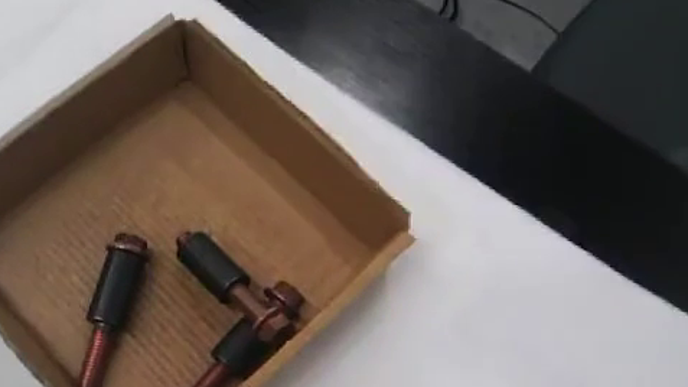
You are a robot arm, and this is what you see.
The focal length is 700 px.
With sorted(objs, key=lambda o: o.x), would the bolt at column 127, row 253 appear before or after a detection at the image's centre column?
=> before
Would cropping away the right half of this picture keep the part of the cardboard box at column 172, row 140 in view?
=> yes
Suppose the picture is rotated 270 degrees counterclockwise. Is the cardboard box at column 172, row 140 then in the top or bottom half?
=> top
